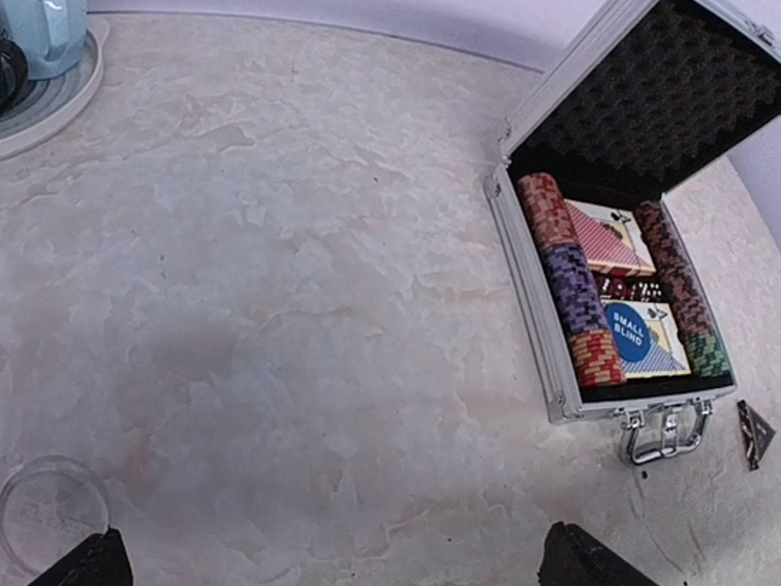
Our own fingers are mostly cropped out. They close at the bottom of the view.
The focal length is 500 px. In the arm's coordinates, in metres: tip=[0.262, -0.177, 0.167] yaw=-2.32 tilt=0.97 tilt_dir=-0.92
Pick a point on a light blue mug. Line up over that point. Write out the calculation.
Light blue mug: pixel (39, 7)
Going straight down, the gripper lands at: (255, 564)
Gap right in the picture ≈ -0.186 m
Gap up in the picture ≈ 0.317 m
Picture right, in the arm's axes = (cos(yaw), sin(yaw)) = (cos(-2.32), sin(-2.32)) = (-0.681, -0.732)
Picture up, in the arm's axes = (-sin(yaw), cos(yaw)) = (0.732, -0.681)
Move = gap right × picture right + gap up × picture up = -0.186 × (-0.681, -0.732) + 0.317 × (0.732, -0.681) = (0.359, -0.080) m
Target = tip + move = (0.262, -0.177) + (0.359, -0.080) = (0.621, -0.257) m
Length of the move = √(0.359² + (-0.080)²) = 0.368 m
Lined up already (within 0.02 m)? 0.368 ≥ 0.02, so no
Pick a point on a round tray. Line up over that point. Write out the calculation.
Round tray: pixel (49, 104)
Going straight down, the gripper lands at: (255, 564)
Gap right in the picture ≈ -0.186 m
Gap up in the picture ≈ 0.309 m
Picture right, in the arm's axes = (cos(yaw), sin(yaw)) = (cos(-2.32), sin(-2.32)) = (-0.681, -0.732)
Picture up, in the arm's axes = (-sin(yaw), cos(yaw)) = (0.732, -0.681)
Move = gap right × picture right + gap up × picture up = -0.186 × (-0.681, -0.732) + 0.309 × (0.732, -0.681) = (0.353, -0.074) m
Target = tip + move = (0.262, -0.177) + (0.353, -0.074) = (0.615, -0.251) m
Length of the move = √(0.353² + (-0.074)²) = 0.361 m
Lined up already (within 0.02 m)? 0.361 ≥ 0.02, so no
